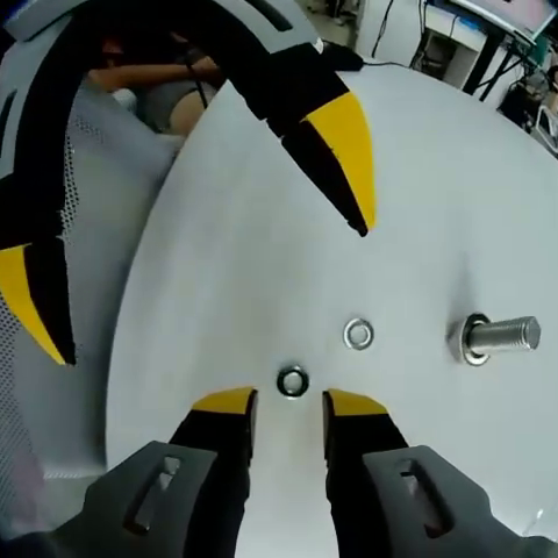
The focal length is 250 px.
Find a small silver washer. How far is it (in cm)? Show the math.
Position in the image: (358, 330)
Endpoints: (358, 317), (358, 349)
Apparent size = 349 - 317 = 32 px
True size ≈ 1.9 cm
Distance from the camera = focal length · true size / apparent size = 250 · 1.9 / 32 = 14.8 cm
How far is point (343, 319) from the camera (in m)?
0.143
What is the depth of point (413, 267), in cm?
14.8
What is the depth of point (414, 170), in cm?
16.8
